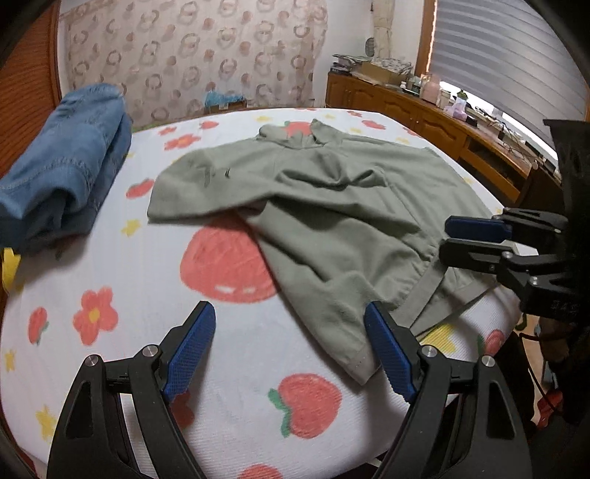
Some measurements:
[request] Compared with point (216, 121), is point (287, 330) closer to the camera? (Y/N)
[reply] Y
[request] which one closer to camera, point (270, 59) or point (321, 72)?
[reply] Point (270, 59)
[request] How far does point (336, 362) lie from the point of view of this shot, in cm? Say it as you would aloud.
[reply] Eleven centimetres
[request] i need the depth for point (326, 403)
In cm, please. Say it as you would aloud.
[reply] Ten centimetres
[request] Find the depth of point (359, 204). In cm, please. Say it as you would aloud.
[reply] Seventeen centimetres
